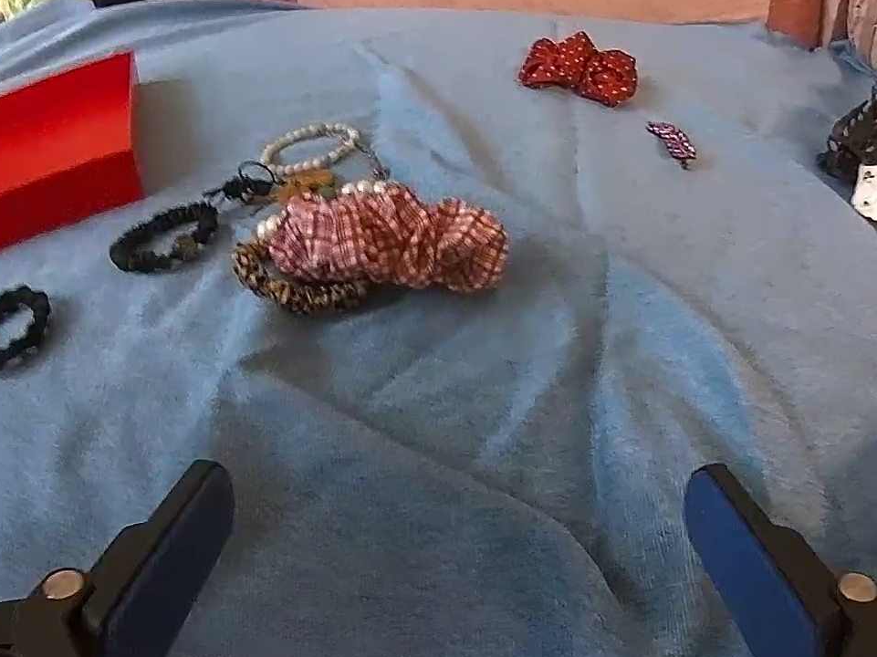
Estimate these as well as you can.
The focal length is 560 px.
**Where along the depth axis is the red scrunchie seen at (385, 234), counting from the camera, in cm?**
20.7 centimetres or so.

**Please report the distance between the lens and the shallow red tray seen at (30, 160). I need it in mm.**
335 millimetres or so.

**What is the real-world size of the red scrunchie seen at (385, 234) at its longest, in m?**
It comes to about 0.093 metres.

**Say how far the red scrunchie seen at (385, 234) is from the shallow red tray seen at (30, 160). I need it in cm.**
Looks like 34.6 centimetres.

